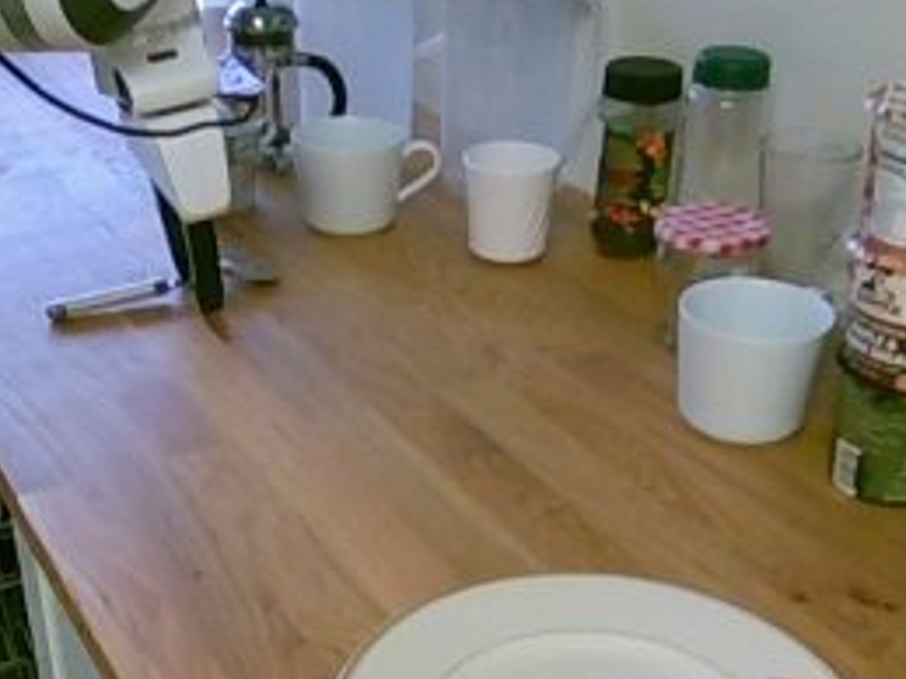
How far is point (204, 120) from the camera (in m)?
0.948
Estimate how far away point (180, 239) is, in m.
1.121
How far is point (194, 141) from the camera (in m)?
0.948
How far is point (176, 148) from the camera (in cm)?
94.6
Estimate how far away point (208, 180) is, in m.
0.960
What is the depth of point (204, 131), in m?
0.948
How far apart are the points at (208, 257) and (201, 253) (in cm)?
0.7
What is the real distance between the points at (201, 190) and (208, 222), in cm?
5.5
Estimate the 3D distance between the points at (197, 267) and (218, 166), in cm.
10.1
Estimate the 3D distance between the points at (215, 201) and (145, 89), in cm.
8.9
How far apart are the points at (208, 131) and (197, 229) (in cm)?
8.8
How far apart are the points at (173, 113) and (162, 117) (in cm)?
0.8
